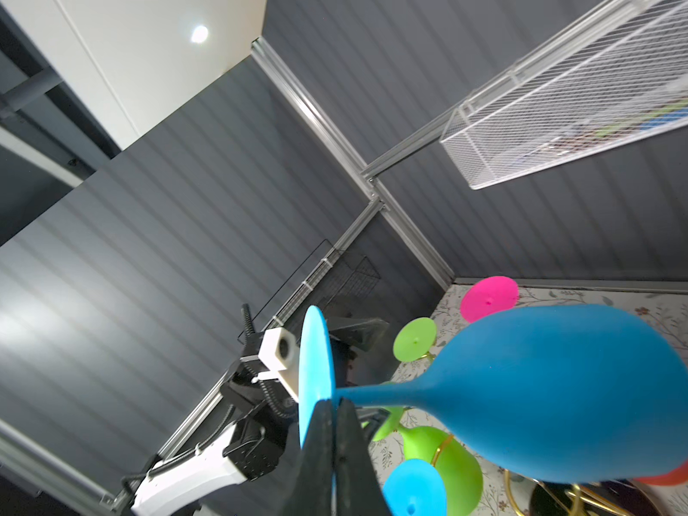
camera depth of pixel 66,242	25.1 inches
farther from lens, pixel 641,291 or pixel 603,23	pixel 641,291
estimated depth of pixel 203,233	29.8 inches
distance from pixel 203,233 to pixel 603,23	32.5 inches
